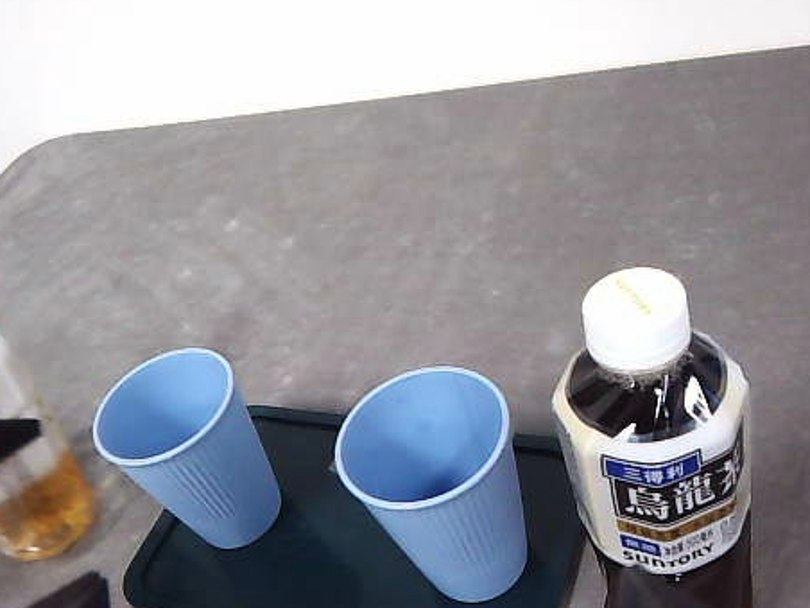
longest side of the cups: 12.0 centimetres
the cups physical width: 7.3 centimetres
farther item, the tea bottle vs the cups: The tea bottle
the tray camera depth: 45.7 centimetres
